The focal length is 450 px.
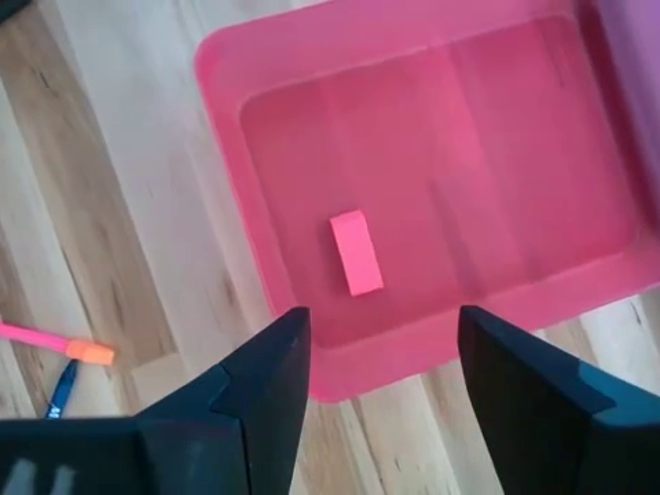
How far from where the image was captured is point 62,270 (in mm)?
271

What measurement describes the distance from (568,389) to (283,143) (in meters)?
0.243

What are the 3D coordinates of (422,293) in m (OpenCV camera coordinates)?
(0.060, 0.030, 0.285)

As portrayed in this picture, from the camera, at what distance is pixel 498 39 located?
294 mm

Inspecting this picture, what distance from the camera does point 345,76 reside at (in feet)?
0.939

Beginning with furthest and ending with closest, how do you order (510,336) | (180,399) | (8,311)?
(8,311)
(510,336)
(180,399)

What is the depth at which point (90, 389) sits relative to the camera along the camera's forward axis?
270 millimetres

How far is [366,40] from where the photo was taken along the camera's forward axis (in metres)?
0.280

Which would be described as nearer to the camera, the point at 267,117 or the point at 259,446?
the point at 259,446

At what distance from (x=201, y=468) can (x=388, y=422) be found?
257 mm

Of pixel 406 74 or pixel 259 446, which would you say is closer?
pixel 259 446

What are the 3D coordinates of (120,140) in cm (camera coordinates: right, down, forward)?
(-12.7, -6.5, 27.6)

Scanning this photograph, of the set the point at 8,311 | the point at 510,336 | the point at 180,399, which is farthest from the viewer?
the point at 8,311

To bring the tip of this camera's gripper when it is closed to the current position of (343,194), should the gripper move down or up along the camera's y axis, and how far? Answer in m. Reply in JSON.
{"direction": "up", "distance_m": 0.052}

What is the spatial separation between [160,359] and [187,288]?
4.6cm

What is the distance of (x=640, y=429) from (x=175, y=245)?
262 mm

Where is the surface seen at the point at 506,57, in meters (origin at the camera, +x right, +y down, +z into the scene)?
(0.119, -0.128, 0.294)

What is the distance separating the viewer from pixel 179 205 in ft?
0.909

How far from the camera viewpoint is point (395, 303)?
11.17 inches

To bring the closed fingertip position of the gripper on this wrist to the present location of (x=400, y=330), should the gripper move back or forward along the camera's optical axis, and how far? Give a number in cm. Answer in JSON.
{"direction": "forward", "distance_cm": 17.5}

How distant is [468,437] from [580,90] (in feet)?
0.807

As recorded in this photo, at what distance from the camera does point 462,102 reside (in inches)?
11.44

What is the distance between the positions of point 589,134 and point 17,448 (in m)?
0.342

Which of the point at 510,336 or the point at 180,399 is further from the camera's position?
the point at 510,336

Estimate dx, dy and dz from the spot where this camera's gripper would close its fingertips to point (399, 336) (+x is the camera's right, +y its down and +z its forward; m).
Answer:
(0.029, 0.038, 0.174)

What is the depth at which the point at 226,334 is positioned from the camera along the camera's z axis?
10.88 inches

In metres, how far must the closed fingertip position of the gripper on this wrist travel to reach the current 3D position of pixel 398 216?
0.184
